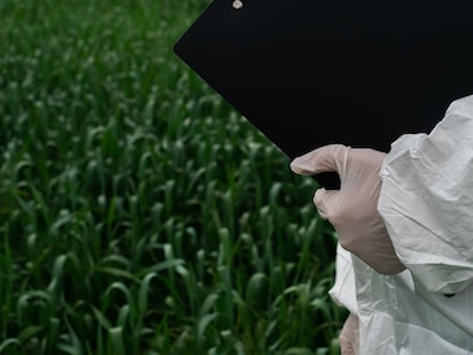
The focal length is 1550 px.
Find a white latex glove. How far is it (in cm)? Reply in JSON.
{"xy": [354, 202], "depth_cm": 123.9}
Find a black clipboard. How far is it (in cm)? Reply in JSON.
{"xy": [357, 22], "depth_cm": 124.1}
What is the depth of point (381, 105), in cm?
125.3
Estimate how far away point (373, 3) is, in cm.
123.6
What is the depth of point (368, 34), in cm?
124.0
